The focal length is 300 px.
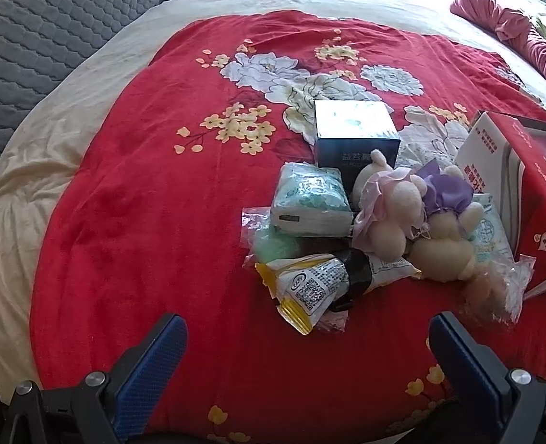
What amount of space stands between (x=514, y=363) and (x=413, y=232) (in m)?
0.173

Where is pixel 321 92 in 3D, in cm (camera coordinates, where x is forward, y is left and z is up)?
(38.7, -6.4, 18.4)

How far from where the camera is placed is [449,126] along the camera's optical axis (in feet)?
1.110

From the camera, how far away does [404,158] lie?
0.881 feet

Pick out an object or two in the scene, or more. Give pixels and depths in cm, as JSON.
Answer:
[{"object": "red blanket", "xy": [131, 192], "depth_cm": 27.4}, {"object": "stiff dark box", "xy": [357, 134], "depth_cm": 24.1}, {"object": "crinkly yellow snack bag", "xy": [313, 288], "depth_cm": 17.2}]

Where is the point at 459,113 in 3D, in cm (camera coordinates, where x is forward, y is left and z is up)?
(36.7, -28.2, 17.3)

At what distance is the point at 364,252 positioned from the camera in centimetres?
19.0

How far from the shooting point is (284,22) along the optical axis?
533 millimetres

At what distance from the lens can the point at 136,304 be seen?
214mm

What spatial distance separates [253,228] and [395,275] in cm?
10.9

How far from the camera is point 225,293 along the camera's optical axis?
0.222 m

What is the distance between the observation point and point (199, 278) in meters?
0.228

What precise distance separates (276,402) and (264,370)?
0.026 meters

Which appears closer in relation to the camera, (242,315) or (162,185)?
(242,315)

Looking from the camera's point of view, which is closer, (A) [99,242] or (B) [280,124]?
(A) [99,242]

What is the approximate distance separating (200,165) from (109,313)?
0.557 ft

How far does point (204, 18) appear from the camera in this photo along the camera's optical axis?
629mm

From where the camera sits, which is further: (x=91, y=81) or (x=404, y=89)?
(x=91, y=81)
